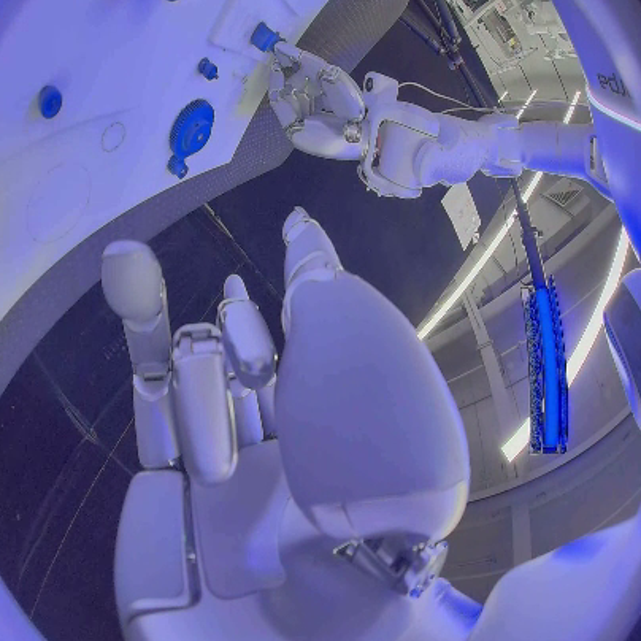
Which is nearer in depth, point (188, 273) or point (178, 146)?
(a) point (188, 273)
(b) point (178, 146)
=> b
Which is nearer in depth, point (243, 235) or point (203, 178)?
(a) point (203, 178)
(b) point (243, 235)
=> a
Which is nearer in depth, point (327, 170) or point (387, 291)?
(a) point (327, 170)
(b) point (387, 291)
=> a
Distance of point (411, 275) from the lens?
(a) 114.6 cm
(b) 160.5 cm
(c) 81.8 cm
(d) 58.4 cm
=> a
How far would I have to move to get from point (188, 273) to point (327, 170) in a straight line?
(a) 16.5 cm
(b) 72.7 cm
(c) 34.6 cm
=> b
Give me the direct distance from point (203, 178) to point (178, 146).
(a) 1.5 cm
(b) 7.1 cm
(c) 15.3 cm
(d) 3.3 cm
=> c
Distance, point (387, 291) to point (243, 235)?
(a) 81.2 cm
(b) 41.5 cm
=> a
